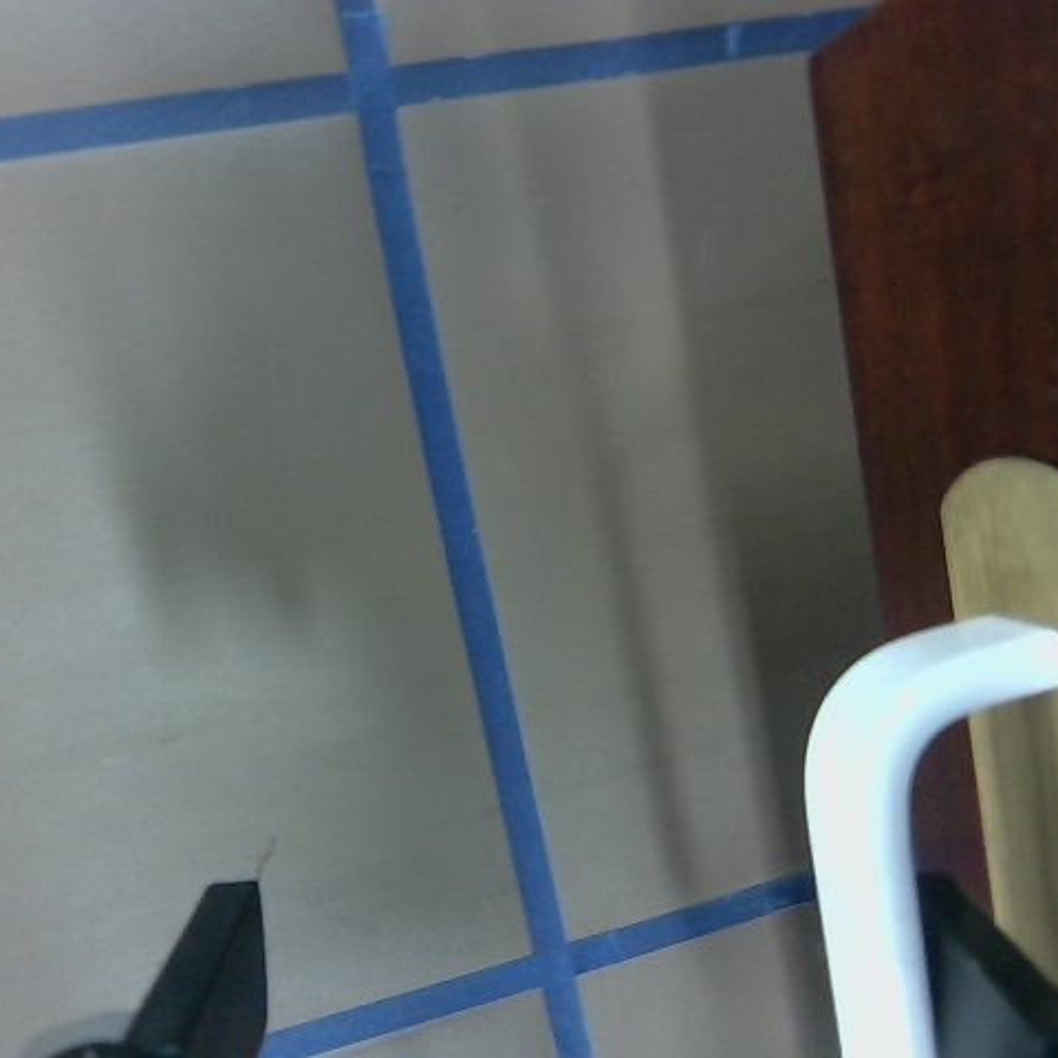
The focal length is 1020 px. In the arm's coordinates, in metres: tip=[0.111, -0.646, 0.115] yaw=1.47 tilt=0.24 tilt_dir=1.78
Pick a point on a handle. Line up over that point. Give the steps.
Handle: at (878, 838)
Spot straight below the gripper: (440, 732)
Offset right in the picture ~ 0.035 m
Offset up in the picture ~ 0.017 m (measured in the arm's xy plane; from this camera angle, the point appears below the landing spot)
Picture right, in the arm's axes = (cos(yaw), sin(yaw)) = (cos(1.47), sin(1.47)) = (0.101, 0.995)
Picture up, in the arm's axes = (-sin(yaw), cos(yaw)) = (-0.995, 0.101)
Move = offset right * picture right + offset up * picture up = 0.035 * (0.101, 0.995) + 0.017 * (-0.995, 0.101) = (-0.013, 0.037) m
New position = tip + move = (0.111, -0.646) + (-0.013, 0.037) = (0.098, -0.609) m
Length of the move = sqrt((-0.013)**2 + 0.037**2) = 0.039 m
Lined up before the move (within 0.02 m)? 0.039 >= 0.02, so no
